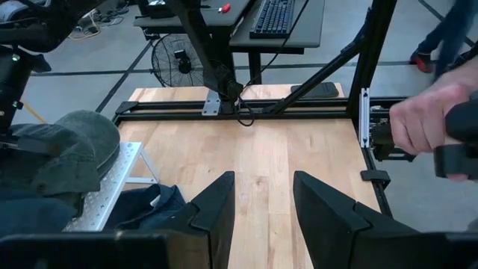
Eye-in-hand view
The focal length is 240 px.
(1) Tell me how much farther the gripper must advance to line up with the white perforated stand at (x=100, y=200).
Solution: 10.4 inches
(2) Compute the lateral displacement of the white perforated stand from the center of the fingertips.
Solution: 10.2 inches left
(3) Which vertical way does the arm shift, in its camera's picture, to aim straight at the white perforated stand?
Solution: down
